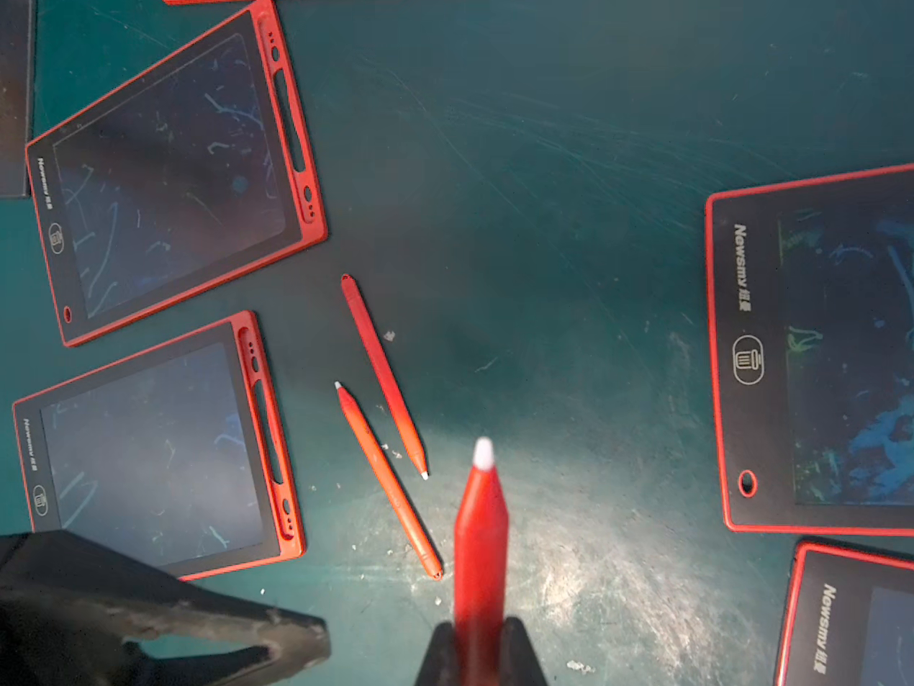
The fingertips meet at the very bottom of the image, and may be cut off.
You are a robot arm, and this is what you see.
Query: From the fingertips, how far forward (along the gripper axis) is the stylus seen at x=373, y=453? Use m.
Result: It's 0.164 m.
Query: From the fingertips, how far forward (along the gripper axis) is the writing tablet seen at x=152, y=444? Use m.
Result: It's 0.205 m.
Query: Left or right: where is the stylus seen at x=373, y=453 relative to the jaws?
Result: Left, that's it.
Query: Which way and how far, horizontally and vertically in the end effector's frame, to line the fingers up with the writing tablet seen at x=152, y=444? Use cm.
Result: The gripper should go 21.2 cm to the left and 9.1 cm down.
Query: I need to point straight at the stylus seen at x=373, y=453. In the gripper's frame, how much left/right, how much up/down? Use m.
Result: Aligning the claw with the stylus seen at x=373, y=453 in the tool frame takes 0.055 m to the left and 0.068 m down.
